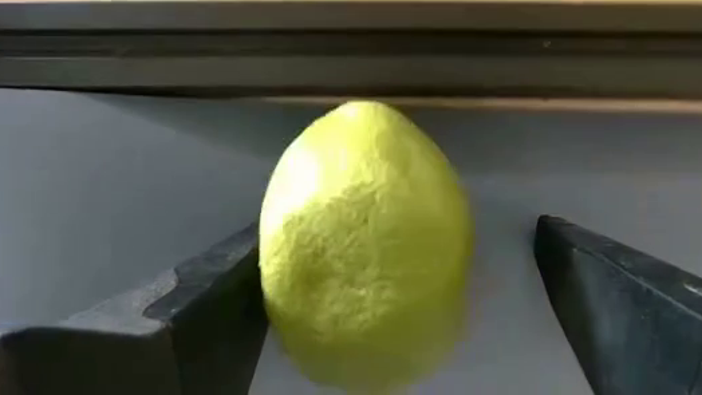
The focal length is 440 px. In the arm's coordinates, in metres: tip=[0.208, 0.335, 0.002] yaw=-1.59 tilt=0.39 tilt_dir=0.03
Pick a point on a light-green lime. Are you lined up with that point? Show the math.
Light-green lime: at (366, 241)
Where the gripper would land: (412, 234)
Gap right in the picture ≈ -0.010 m
Gap up in the picture ≈ 0.004 m
Picture right, in the arm's axes = (cos(yaw), sin(yaw)) = (cos(-1.59), sin(-1.59)) = (-0.019, -1.000)
Picture up, in the arm's axes = (-sin(yaw), cos(yaw)) = (1.000, -0.019)
Move = gap right × picture right + gap up × picture up = -0.010 × (-0.019, -1.000) + 0.004 × (1.000, -0.019) = (0.004, 0.010) m
Goal = tip + move = (0.208, 0.335) + (0.004, 0.010) = (0.212, 0.345) m
Distance to move = √(0.004² + 0.010²) = 0.011 m
Lined up (within 0.02 m)? 0.011 < 0.02, so yes
